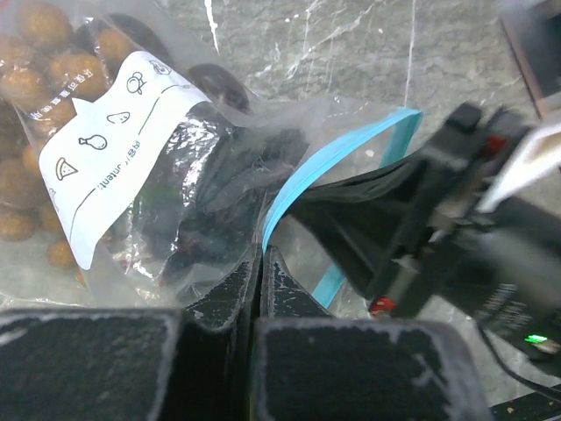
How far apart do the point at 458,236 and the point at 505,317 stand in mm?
44

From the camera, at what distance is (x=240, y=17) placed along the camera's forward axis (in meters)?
0.30

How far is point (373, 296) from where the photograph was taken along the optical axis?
0.574 ft

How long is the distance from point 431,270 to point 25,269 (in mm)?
251

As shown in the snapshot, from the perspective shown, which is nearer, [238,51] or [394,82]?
[238,51]

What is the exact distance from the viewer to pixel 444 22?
350mm

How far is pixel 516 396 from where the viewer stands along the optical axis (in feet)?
0.91

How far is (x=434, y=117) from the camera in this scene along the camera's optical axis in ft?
1.05

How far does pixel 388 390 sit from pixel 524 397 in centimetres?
34.7

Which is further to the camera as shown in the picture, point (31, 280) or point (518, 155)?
point (31, 280)

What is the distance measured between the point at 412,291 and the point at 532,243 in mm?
49

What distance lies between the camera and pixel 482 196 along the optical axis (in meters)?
0.12

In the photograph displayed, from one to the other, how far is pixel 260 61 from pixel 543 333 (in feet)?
0.90

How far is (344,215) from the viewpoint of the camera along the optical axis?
7.46 inches

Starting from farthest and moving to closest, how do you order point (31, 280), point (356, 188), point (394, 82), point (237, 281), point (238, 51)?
point (394, 82) > point (238, 51) > point (31, 280) > point (356, 188) > point (237, 281)

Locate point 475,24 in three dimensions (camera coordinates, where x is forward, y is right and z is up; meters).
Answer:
(0.358, 0.207, 0.199)

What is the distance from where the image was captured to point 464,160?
119 millimetres

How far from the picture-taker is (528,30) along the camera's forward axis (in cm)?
35.4

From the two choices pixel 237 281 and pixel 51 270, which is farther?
pixel 51 270

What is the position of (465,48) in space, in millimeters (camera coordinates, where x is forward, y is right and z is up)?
(348, 191, 168)

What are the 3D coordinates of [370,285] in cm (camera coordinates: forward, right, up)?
(18.0, 4.8, -3.8)

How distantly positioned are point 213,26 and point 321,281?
9.27 inches

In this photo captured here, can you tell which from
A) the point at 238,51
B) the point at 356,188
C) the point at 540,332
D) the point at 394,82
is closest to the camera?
the point at 540,332
